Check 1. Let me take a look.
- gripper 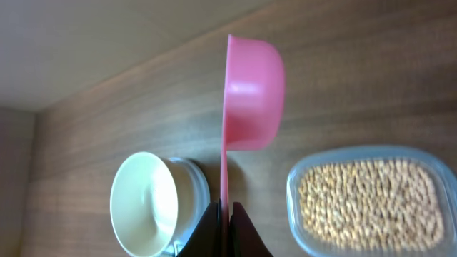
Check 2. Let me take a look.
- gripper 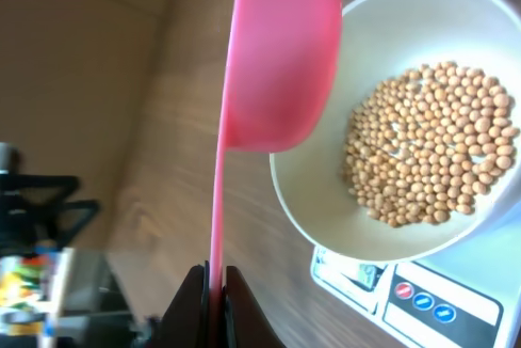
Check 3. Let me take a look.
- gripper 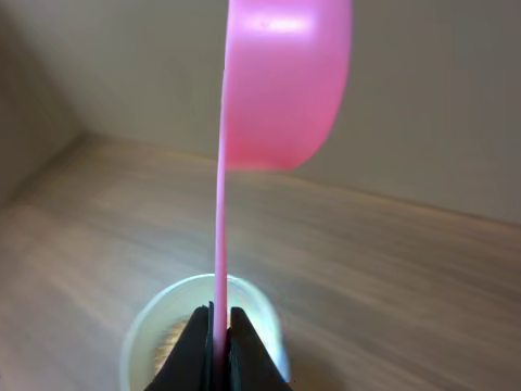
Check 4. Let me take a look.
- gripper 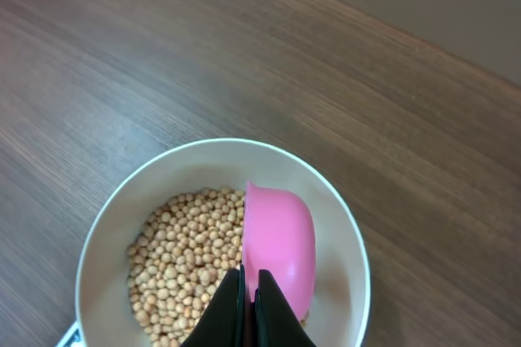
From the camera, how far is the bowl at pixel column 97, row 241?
0.200 m

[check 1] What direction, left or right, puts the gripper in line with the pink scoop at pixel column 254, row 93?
right

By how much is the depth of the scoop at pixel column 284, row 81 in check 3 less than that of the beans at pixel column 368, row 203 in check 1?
0.154 m

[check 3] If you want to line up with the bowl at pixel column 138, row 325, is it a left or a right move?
left

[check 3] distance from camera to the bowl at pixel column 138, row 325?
0.400 m

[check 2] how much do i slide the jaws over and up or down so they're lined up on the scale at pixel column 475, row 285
right 0.161 m and down 0.091 m

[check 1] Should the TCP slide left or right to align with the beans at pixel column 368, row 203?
right

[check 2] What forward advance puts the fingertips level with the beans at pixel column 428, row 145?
0.138 m

